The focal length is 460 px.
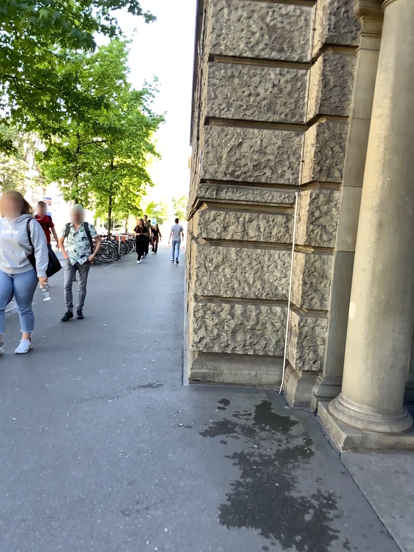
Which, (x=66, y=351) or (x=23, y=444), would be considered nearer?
(x=23, y=444)

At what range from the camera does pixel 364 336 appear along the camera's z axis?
10.3ft

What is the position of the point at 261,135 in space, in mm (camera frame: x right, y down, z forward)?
(452, -1182, 3920)

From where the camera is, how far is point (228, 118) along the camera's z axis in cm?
388

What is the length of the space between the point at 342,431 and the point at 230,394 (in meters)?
1.06

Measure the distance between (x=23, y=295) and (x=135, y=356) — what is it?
1.29 meters

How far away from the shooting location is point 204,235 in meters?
3.96

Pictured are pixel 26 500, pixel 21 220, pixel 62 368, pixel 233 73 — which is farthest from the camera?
pixel 21 220

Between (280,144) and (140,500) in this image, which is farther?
(280,144)

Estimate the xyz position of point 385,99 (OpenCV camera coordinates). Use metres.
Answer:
(1.17, -1.15, 3.02)

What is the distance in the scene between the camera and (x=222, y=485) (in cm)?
255

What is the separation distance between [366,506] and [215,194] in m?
2.55

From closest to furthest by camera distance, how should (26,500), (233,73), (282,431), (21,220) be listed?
(26,500) → (282,431) → (233,73) → (21,220)

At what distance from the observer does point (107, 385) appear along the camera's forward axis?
389 cm

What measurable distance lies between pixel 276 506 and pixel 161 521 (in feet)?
1.97

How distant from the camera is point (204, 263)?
157 inches

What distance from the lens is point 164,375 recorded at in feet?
14.0

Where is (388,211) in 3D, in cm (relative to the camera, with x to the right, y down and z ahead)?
(116, -40, 294)

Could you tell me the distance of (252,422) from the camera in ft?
11.1

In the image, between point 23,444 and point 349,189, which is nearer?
point 23,444

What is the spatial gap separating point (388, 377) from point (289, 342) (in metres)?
1.04

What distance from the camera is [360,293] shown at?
125 inches

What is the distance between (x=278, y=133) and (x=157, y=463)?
2.76m
